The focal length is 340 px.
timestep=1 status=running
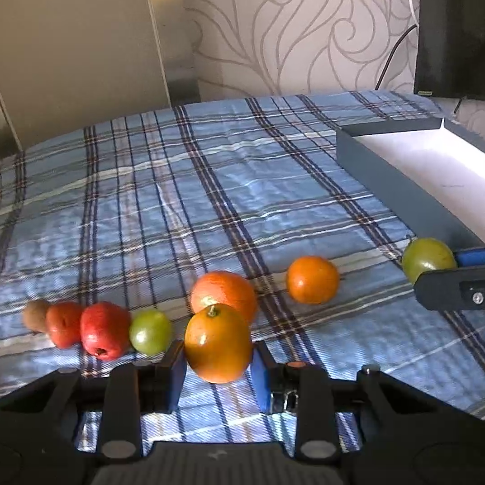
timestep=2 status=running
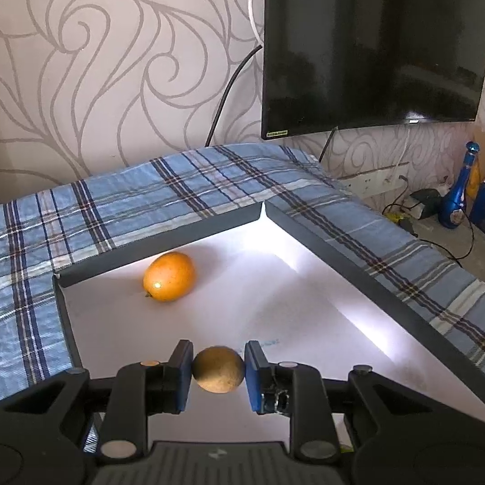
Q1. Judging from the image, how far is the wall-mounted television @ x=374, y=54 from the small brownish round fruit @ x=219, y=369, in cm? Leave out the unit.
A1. 66.6

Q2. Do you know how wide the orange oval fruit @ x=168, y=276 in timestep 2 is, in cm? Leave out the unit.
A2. 3.8

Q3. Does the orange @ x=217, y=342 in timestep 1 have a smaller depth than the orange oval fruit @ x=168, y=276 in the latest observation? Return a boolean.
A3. true

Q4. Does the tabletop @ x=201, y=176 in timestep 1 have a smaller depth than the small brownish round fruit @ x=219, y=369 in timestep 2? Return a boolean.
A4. false

